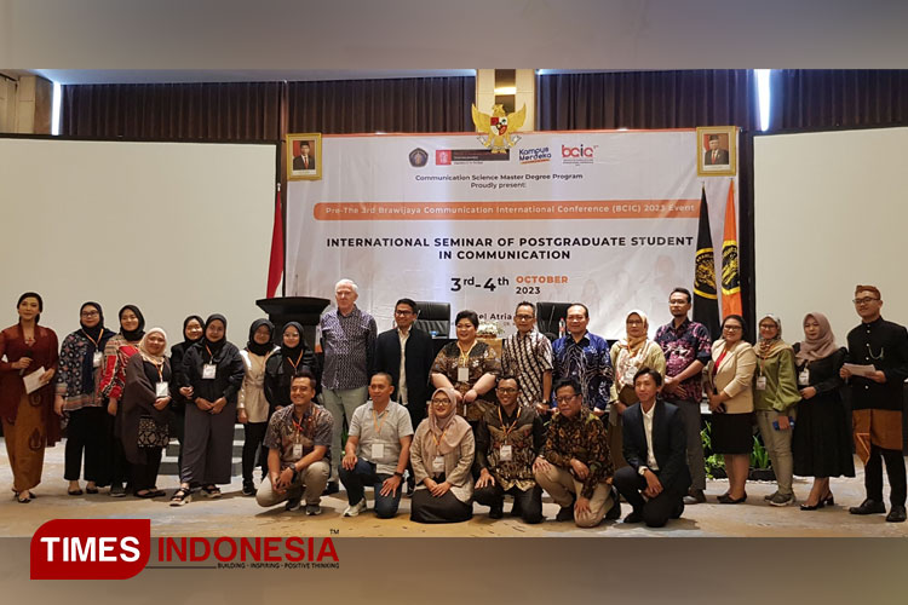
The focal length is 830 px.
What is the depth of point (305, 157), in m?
6.477
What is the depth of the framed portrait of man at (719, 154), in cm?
612.5
